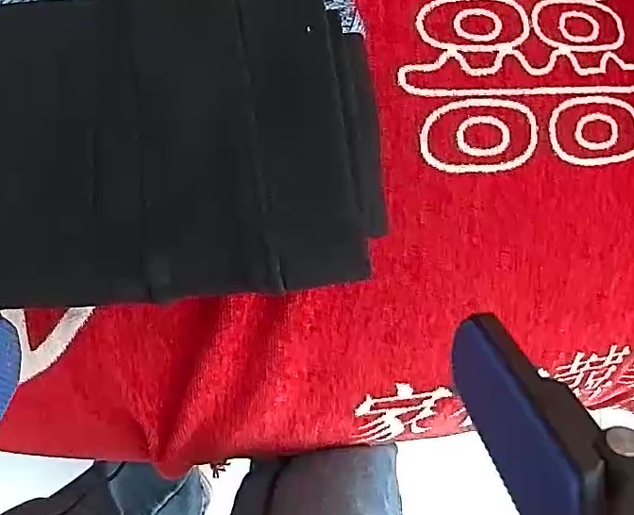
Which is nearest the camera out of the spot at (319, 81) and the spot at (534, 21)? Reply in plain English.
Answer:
The spot at (319, 81), by the look of it.
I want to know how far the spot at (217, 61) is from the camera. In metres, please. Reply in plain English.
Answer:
Maybe 0.267 metres.
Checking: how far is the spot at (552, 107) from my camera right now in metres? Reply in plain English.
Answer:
It's roughly 0.355 metres from the lens.
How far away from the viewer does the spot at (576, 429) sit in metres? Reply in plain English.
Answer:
Its depth is about 0.085 metres.
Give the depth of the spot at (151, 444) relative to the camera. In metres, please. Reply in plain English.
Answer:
Somewhere near 0.354 metres.
